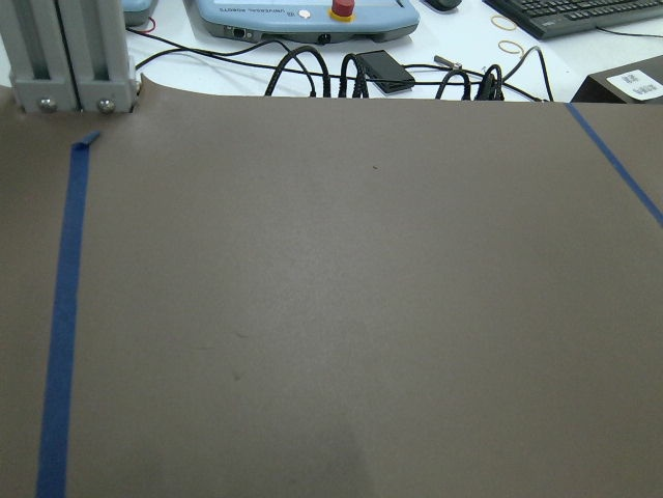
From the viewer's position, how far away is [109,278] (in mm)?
242

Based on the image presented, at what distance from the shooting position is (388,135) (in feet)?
1.189

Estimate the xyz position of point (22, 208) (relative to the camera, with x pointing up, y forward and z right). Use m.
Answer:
(0.021, 0.258, -0.168)

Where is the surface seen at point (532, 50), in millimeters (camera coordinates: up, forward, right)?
(303, 736, 308)

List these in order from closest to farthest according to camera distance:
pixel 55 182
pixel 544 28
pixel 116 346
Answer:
pixel 116 346 < pixel 55 182 < pixel 544 28

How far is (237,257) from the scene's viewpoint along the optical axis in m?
0.266

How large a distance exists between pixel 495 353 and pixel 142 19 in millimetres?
541

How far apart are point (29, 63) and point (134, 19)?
1.077 feet

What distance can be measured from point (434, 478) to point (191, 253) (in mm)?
165

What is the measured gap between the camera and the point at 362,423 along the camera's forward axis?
0.223 meters

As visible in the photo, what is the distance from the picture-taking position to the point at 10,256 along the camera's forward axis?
9.43 inches

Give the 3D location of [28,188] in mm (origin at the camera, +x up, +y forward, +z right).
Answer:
(33, 266, -170)

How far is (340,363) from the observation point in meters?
0.239

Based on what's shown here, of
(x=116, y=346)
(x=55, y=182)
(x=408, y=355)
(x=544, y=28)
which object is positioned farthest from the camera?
(x=544, y=28)

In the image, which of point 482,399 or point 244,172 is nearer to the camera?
point 482,399

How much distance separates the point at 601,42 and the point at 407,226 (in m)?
0.737

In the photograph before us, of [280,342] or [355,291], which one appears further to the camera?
[355,291]

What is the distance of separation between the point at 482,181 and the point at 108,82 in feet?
0.850

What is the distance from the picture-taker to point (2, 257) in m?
0.238

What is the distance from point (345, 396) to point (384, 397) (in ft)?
0.064

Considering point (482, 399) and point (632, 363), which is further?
point (632, 363)

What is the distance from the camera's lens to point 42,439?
0.634ft

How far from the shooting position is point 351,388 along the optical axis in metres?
0.232
